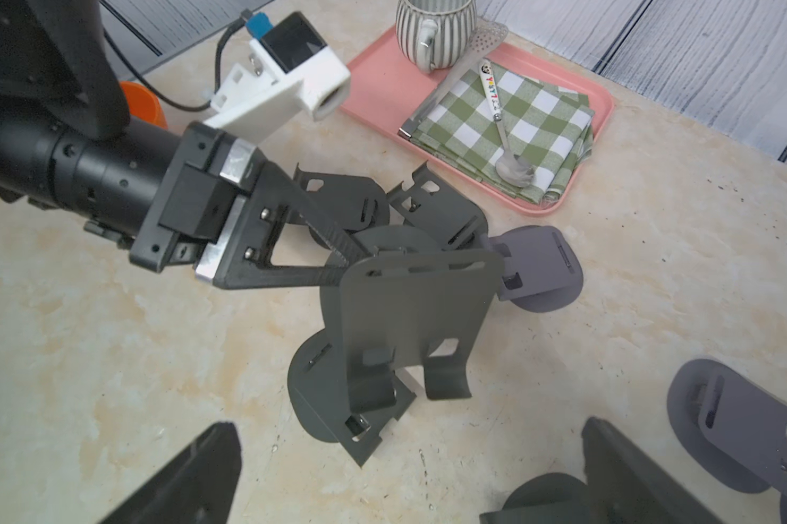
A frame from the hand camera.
The side-to-side move that centers the gripper on the lilac stand near (544, 268) is 11 centimetres to the right.
The left-right offset of the spoon near (493, 108) with respect to the end effector is 9 centimetres to the right.
The fingertips would come level with the spoon near (493, 108) after a forward move of 36 centimetres.
The side of the gripper that the checked cloth near (516, 130) is on is the right.
Measured at the fingertips, my distance to the pink tray near (544, 209) is 30 centimetres.
In the gripper's forward direction, the gap from the tips to the checked cloth near (516, 130) measures 34 centimetres.
